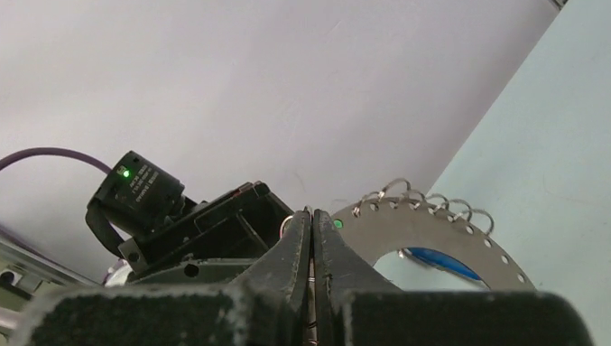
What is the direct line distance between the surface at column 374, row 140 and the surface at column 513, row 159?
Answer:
approx. 27.7cm
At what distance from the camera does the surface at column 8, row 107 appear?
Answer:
approx. 70.3cm
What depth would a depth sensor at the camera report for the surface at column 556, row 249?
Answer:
approx. 45.8cm
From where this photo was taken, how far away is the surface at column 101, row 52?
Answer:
approx. 70.2cm
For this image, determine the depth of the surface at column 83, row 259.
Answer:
approx. 78.5cm
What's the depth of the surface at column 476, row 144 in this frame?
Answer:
approx. 72.7cm
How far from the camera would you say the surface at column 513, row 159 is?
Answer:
approx. 61.5cm
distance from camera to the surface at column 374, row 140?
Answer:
approx. 81.1cm
